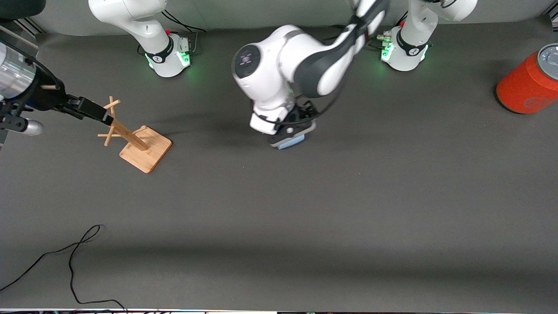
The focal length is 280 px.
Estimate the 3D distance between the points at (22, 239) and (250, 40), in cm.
119.8
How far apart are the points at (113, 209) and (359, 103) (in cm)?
105.0
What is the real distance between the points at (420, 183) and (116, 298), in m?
1.14
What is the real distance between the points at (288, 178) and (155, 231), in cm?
51.9
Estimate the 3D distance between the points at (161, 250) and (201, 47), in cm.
89.4
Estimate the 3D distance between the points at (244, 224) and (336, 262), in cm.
34.6
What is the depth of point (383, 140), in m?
1.12
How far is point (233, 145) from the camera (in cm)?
114.3
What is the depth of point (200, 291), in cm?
95.7
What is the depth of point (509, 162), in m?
1.06
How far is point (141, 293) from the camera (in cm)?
96.3
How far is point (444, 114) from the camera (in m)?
1.15
